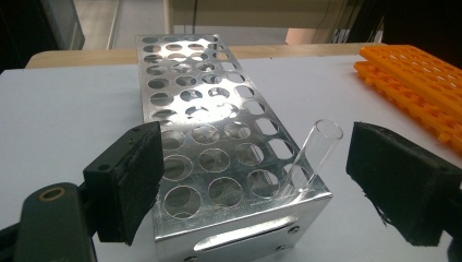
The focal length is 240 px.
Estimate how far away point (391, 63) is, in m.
0.359
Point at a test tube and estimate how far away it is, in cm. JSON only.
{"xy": [326, 133], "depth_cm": 11.5}
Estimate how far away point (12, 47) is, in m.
0.977
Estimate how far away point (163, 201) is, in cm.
12.3
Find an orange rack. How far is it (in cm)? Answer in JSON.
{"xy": [417, 81], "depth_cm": 32.4}
